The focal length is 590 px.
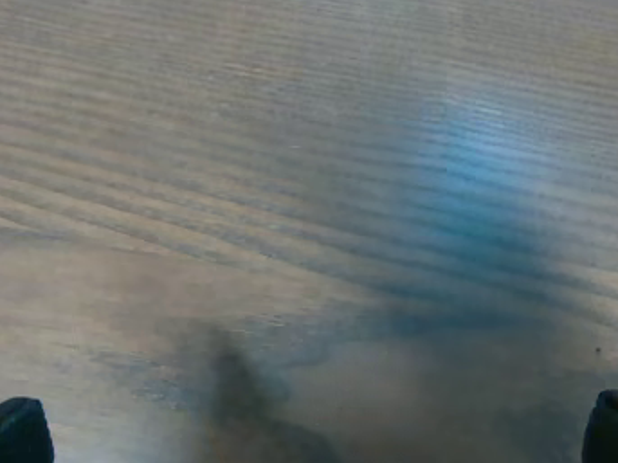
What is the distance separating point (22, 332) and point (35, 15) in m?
0.134

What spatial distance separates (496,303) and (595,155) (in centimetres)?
7.1

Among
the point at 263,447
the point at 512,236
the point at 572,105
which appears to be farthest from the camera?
the point at 572,105

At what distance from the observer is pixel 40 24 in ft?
0.771

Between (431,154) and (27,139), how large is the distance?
0.483ft

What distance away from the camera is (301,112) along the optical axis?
0.716 ft

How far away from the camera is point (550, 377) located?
0.179 metres

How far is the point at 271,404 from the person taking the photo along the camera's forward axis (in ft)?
0.575

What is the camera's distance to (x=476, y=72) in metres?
0.226

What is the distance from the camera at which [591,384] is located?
0.584 ft

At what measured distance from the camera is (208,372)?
17.9cm

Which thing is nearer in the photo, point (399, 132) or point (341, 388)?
point (341, 388)

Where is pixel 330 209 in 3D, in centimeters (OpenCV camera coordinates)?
(0.7, -0.8, 20.2)

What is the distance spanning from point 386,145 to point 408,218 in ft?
0.099

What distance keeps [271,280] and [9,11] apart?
6.34 inches

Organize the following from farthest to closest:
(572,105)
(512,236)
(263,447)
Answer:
(572,105), (512,236), (263,447)

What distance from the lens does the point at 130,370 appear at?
179mm

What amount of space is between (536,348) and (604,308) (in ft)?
0.090

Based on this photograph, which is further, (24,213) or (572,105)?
(572,105)

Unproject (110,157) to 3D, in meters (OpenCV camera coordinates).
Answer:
(-0.071, -0.027, 0.209)

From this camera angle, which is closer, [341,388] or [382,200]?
[341,388]

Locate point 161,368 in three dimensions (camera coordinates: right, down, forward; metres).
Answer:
(-0.045, 0.042, 0.179)

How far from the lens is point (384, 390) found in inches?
6.98
